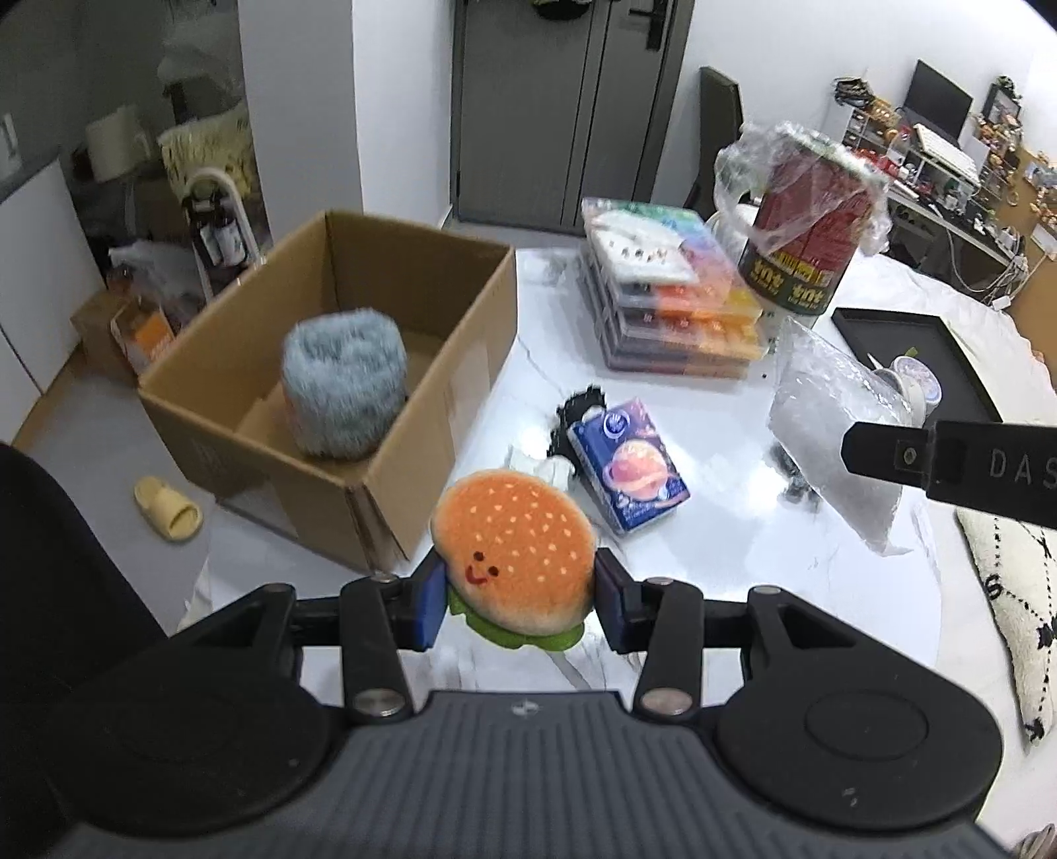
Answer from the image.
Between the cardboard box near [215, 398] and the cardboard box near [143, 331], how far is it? 1132 millimetres.
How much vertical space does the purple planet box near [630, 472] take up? 39 millimetres.
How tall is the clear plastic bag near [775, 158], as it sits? 201 millimetres.
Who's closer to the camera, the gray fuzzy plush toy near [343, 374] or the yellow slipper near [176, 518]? The gray fuzzy plush toy.
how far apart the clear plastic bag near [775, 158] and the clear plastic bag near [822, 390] 274 millimetres.
